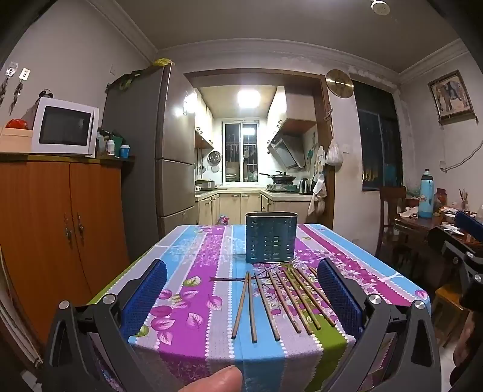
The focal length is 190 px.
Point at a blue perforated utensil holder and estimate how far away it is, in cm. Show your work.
Position in the image: (270, 232)
Opposite edges: (246, 237), (295, 237)
Apparent size = 295 - 246 = 49 px
True size ≈ 14.0 cm
Depth = focal length × true size / apparent size = 190 × 14.0 / 49 = 54.3 cm
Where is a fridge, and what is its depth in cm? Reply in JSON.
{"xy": [148, 112], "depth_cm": 97.1}
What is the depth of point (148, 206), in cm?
103.5
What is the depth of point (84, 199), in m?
0.64
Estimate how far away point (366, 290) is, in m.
0.32
